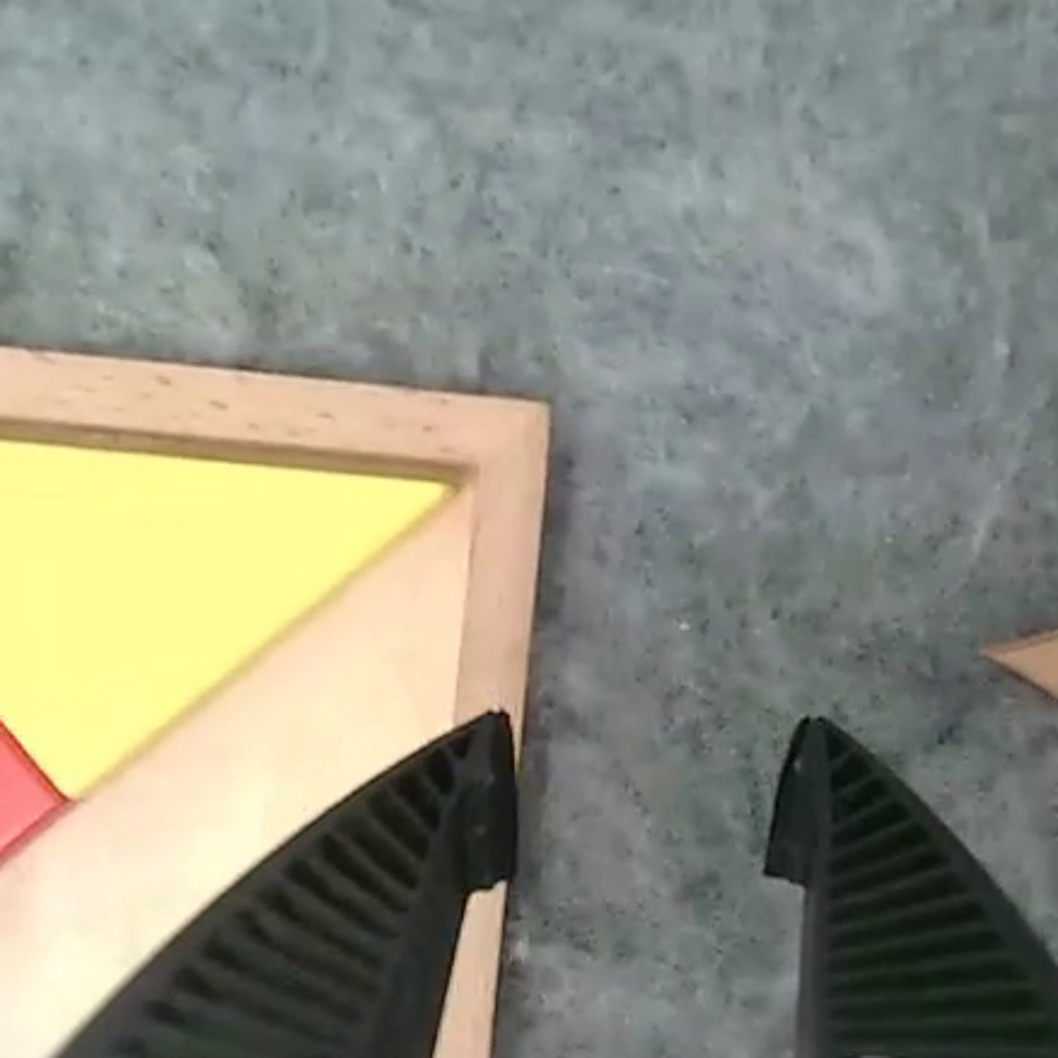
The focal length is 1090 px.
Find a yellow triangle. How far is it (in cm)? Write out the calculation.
Location: (97, 585)
Edges: (94, 781), (126, 451)
Span in pixels = sqrt((126 - 94)^2 + (781 - 451)^2) = 332 px
Real span: about 5.0 cm
Distance = focal length * real span / span in pixels = 1090 * 5.0 / 332 = 16.4 cm
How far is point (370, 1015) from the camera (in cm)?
8.5
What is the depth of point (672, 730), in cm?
16.9
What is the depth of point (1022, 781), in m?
0.17
